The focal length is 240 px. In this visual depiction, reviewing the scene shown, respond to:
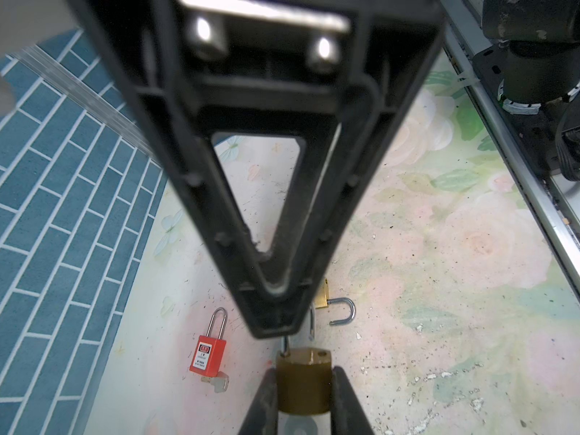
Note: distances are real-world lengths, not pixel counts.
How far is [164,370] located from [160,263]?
0.223 meters

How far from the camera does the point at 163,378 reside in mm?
388

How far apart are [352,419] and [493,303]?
0.224m

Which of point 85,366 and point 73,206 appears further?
point 73,206

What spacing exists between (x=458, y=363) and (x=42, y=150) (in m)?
0.782

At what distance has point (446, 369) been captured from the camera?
0.202 metres

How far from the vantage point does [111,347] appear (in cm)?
53.2

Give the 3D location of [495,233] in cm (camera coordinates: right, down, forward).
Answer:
(20.7, 1.5, 23.3)

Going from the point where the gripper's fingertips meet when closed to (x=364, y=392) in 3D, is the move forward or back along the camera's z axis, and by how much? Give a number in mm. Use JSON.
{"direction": "forward", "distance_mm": 138}

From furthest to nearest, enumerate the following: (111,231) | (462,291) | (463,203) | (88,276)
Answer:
(111,231) > (88,276) > (463,203) > (462,291)

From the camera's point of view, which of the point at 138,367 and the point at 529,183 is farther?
the point at 138,367

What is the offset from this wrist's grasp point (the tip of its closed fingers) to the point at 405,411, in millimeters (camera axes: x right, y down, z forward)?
(101, 106, 114)

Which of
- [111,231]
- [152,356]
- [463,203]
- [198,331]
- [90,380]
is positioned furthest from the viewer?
[111,231]

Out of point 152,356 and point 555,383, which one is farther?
point 152,356

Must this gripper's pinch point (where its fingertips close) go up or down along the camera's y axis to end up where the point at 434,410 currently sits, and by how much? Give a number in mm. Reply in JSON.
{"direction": "down", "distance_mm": 99}

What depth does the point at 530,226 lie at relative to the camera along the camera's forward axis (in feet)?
0.719

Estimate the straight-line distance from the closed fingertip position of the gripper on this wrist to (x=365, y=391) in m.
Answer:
0.187

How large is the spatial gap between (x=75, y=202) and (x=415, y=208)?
26.56 inches

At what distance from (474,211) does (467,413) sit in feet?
0.586

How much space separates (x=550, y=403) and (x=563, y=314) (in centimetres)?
6.5

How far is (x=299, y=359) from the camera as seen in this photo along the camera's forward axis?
0.085 metres

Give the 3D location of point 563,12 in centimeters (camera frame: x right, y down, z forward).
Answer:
(19.7, -13.7, 17.8)

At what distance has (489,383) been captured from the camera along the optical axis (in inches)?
7.19

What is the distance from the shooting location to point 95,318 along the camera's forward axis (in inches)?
20.69

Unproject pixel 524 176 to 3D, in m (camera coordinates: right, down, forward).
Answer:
(0.243, -0.039, 0.243)

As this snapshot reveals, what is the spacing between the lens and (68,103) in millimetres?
616

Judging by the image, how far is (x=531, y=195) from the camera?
0.232 m
